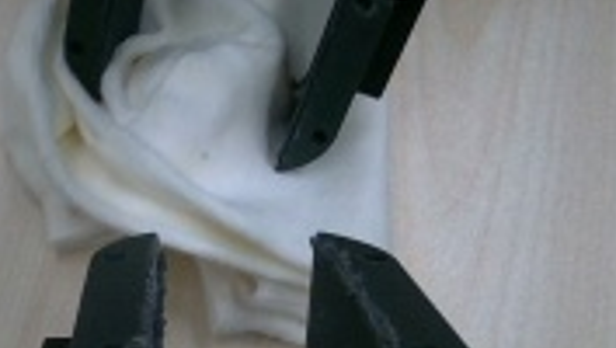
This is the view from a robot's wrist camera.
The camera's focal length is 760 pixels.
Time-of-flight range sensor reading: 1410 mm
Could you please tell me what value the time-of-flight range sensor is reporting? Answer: The time-of-flight range sensor is reporting 1410 mm.
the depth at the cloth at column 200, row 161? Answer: Roughly 0.136 m from the viewpoint.
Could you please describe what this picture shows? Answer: A crumpled white cloth lies on a pale wood-grained surface, with dark gripper fingers visible at the top and bottom of the view.
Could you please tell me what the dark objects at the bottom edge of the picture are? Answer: They appear to be the fingers of a gripper.
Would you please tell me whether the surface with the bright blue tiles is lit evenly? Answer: The surface isn't covered in bright blue tiles; it is pale with a wood-like grain.
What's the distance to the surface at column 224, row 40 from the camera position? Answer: 0.150 m or so.
